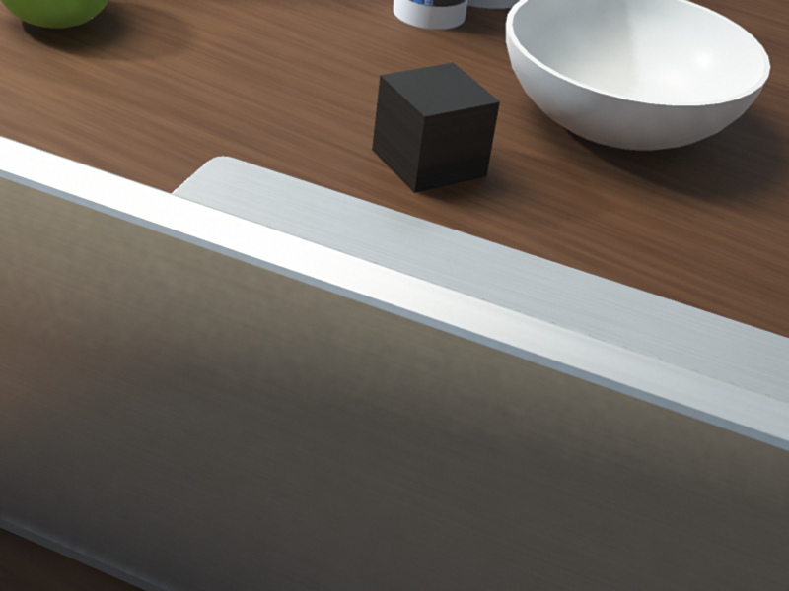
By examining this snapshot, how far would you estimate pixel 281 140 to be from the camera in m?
0.641

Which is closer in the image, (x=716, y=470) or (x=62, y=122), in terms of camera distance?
(x=716, y=470)

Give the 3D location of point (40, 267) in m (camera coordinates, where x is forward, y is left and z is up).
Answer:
(0.238, 0.068, 0.005)

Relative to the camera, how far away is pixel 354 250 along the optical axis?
0.549 m

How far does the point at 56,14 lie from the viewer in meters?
0.686

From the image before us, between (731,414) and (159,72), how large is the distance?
0.552 metres

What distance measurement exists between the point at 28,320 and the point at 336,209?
31.9 cm

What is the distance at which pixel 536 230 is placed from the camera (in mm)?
599

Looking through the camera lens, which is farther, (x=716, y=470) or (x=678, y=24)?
(x=678, y=24)

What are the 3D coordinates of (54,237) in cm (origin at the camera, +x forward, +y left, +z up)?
(22.5, 6.2, 1.1)

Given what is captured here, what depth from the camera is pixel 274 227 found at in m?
0.557

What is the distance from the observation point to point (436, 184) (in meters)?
0.618

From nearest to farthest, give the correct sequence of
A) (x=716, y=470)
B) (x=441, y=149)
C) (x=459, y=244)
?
(x=716, y=470)
(x=459, y=244)
(x=441, y=149)

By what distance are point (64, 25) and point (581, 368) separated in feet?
1.898

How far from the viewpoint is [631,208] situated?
24.57 inches

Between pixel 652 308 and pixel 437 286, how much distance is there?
357mm

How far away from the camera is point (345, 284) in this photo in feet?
0.650
